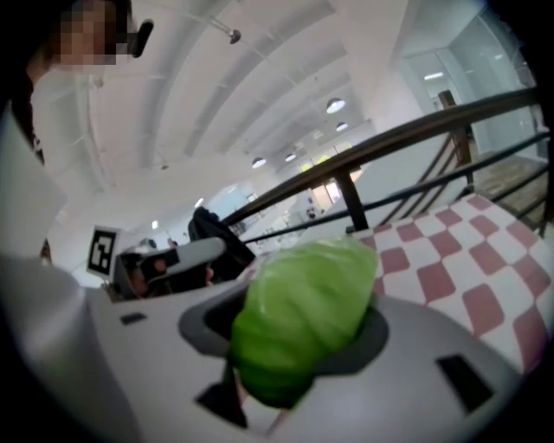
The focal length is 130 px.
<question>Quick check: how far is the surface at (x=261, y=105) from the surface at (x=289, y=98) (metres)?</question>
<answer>0.87 m</answer>
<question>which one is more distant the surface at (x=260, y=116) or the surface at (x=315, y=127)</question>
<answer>the surface at (x=315, y=127)</answer>
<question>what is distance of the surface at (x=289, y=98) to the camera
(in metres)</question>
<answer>3.07 m</answer>
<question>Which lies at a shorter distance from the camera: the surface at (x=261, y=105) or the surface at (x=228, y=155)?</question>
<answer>the surface at (x=261, y=105)</answer>
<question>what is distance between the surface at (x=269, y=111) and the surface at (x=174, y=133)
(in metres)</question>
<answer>2.79 m</answer>
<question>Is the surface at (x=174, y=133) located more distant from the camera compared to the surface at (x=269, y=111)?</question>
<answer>no</answer>
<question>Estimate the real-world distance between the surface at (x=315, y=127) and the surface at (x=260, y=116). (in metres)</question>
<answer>2.64 m</answer>
